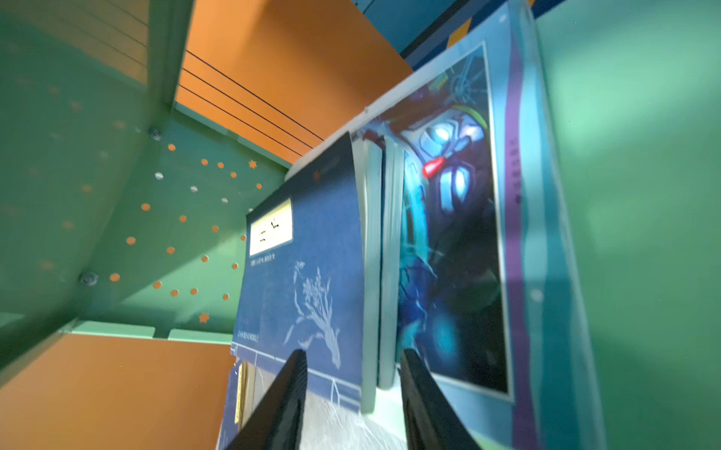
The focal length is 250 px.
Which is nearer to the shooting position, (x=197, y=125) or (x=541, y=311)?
(x=541, y=311)

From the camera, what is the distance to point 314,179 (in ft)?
0.63

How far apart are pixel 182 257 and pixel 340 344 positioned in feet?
0.68

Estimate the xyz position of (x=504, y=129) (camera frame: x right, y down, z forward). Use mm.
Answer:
(69, -37, 114)

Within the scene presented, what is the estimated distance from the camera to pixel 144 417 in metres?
0.53

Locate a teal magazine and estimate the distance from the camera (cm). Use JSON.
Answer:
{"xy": [456, 233], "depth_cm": 11.8}

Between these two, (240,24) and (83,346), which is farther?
(83,346)

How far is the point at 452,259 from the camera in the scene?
0.381ft

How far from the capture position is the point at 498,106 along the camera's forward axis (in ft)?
0.39

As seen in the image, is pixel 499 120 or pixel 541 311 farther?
pixel 499 120

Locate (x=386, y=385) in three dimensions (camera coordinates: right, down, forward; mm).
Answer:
(16, 73, 118)

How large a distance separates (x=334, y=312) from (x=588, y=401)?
0.10 metres

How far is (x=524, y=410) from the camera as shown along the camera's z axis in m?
0.08

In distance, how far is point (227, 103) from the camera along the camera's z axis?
42.7 cm

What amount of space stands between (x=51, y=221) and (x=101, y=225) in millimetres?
62

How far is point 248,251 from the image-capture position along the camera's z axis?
0.26 metres

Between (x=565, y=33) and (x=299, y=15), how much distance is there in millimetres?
285

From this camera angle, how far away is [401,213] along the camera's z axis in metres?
0.15
